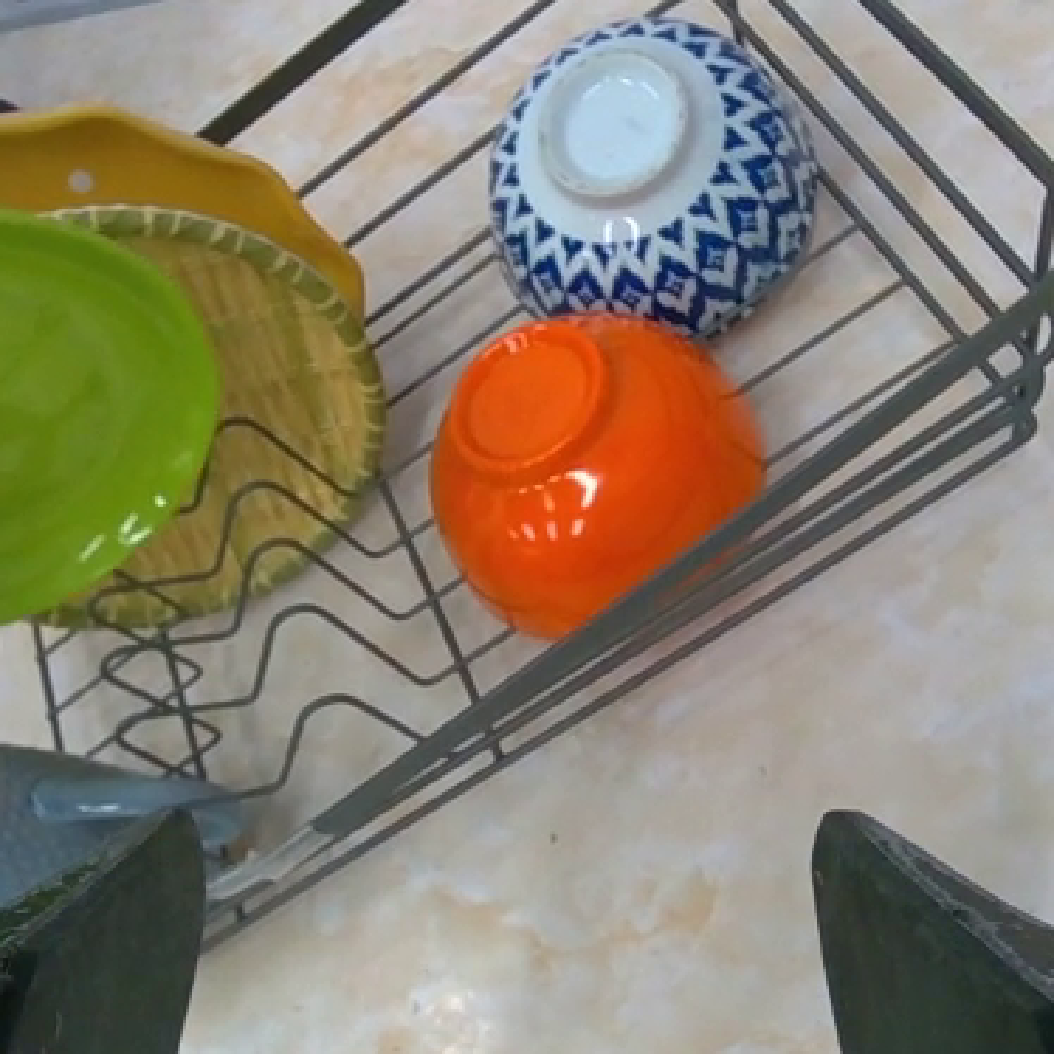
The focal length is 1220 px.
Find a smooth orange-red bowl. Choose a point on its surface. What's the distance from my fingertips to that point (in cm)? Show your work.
Where the fingertips would meet: pixel (509, 836), depth ≈ 14.9 cm
Smooth orange-red bowl: pixel (593, 469), depth ≈ 35.5 cm
Ahead = object depth - fingertip depth = 35.5 - 14.9 = 20.6 cm
Right of the fingertips ≈ 1.9 cm
Down from the fingertips ≈ -7.8 cm
Distance = √(ahead² + right² + down²) = √(20.6² + 1.9² + (-7.8)²) = 22.1 cm
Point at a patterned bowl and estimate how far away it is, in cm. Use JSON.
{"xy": [652, 173], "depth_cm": 37.8}
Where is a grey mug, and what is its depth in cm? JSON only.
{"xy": [35, 815], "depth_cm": 36.5}
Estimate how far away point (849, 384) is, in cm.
41.0
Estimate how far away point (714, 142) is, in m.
0.382
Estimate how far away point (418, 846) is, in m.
0.424
